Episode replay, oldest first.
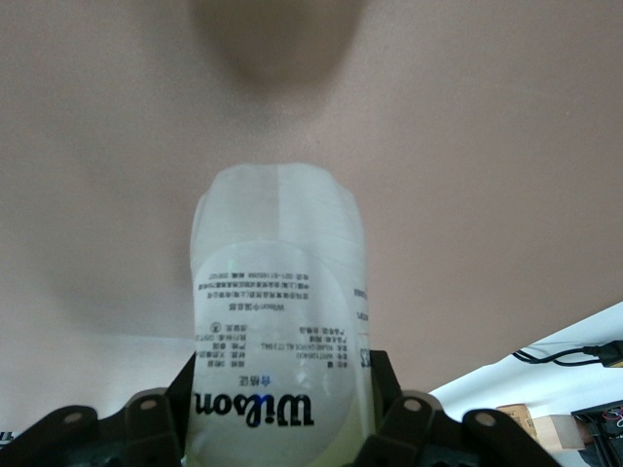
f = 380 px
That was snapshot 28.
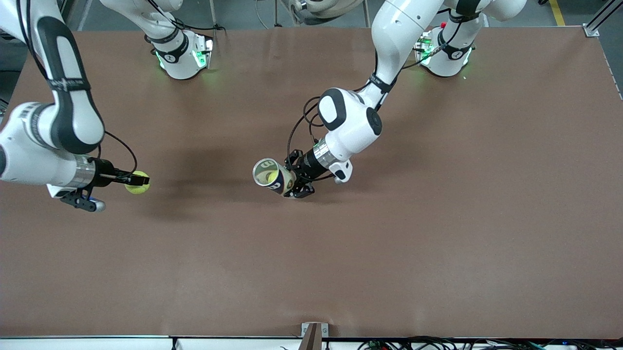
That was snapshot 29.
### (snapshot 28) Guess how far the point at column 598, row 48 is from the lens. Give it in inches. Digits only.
7.4

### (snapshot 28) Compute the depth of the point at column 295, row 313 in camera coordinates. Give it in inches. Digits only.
4.8

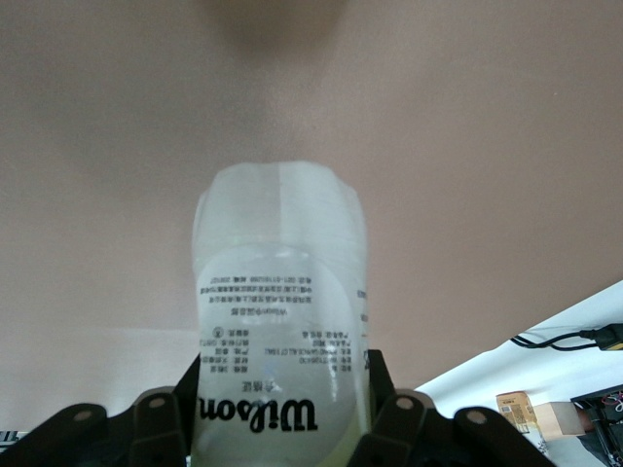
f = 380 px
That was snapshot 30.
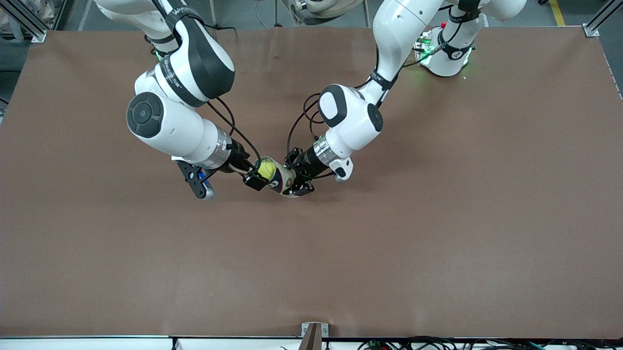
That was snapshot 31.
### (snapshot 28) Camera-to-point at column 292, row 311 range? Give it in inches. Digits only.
4.8

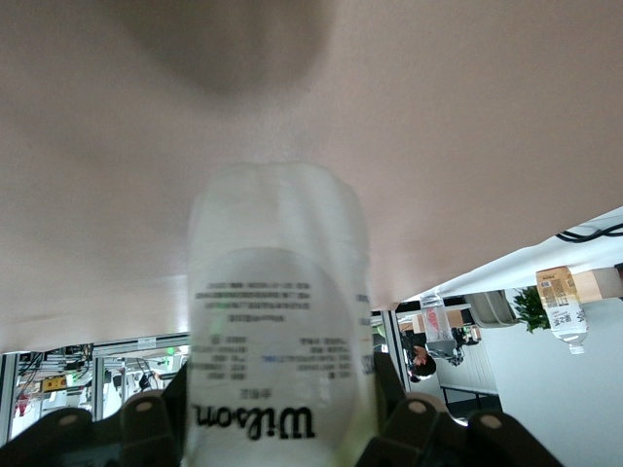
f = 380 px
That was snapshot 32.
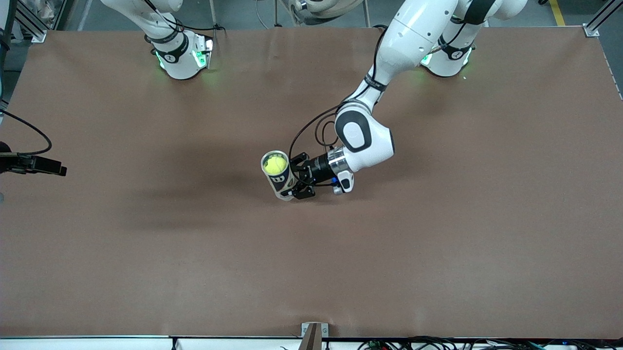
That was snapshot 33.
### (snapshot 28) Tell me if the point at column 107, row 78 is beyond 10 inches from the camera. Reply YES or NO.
NO

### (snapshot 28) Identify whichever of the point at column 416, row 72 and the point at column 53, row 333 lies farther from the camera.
point at column 53, row 333

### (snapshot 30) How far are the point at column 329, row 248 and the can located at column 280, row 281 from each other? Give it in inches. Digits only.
0.8

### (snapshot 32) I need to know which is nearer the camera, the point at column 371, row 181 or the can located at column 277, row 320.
can located at column 277, row 320

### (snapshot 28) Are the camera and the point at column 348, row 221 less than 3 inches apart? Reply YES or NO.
NO

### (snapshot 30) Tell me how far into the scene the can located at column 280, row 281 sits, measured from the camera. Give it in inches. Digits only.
4.8

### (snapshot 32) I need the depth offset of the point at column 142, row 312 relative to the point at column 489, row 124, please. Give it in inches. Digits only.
20.2

